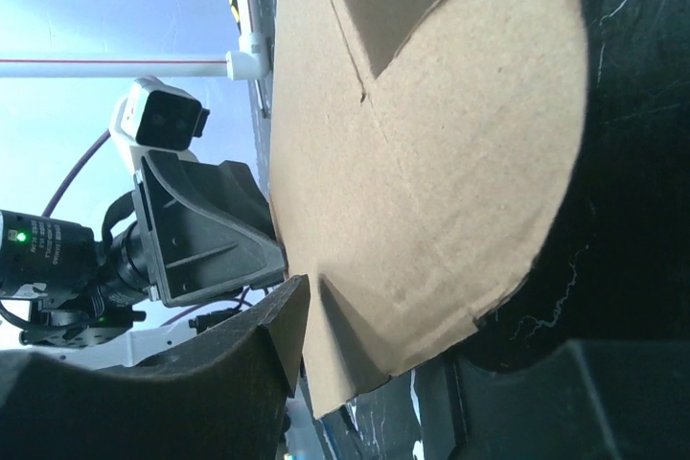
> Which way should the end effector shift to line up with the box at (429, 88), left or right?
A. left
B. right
B.
